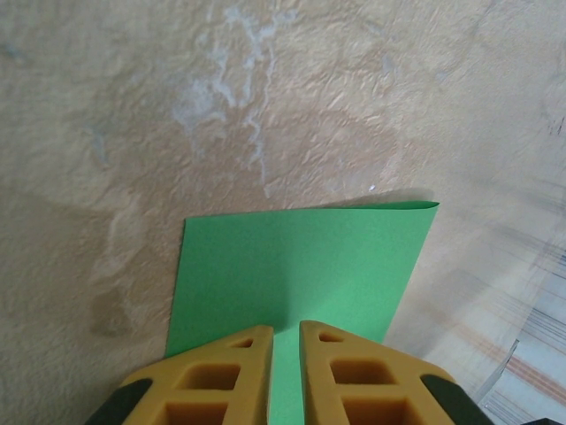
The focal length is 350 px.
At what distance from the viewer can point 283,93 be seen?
0.212 ft

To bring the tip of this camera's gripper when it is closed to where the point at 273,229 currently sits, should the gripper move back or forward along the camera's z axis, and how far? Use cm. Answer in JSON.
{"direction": "back", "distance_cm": 1.7}

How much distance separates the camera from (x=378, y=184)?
3.90 inches

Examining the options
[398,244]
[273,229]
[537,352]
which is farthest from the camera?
[537,352]

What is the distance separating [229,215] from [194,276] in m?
0.014

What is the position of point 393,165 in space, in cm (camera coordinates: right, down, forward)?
(3.3, -1.3, 10.0)

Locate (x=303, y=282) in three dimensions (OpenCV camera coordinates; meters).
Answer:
(0.006, 0.019, 0.091)

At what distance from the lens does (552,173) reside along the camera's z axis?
239 millimetres

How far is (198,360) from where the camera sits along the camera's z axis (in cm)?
7.1

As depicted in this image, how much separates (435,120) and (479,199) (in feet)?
0.254

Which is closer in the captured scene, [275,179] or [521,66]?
[275,179]

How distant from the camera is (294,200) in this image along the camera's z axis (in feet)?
0.257

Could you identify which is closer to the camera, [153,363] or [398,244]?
[153,363]

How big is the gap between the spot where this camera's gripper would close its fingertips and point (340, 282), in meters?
0.023

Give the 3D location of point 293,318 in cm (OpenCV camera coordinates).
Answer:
(0.4, 3.0, 9.6)

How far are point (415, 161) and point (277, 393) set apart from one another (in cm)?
8.5

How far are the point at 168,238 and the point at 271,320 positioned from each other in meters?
0.041

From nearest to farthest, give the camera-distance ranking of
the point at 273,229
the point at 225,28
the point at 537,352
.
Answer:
1. the point at 225,28
2. the point at 273,229
3. the point at 537,352

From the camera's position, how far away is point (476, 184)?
150 millimetres

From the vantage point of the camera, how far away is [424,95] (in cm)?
9.5

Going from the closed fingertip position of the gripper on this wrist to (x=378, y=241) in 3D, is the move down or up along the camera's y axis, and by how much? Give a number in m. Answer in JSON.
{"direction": "up", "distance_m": 0.025}

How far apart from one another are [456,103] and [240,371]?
10.1 centimetres

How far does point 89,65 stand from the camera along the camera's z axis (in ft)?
0.142

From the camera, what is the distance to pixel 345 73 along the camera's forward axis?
0.073 meters

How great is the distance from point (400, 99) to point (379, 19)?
2.3cm

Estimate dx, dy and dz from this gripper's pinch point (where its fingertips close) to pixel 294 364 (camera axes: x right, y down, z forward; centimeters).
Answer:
(0.4, 1.4, 1.4)

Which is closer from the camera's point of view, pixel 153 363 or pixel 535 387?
pixel 153 363
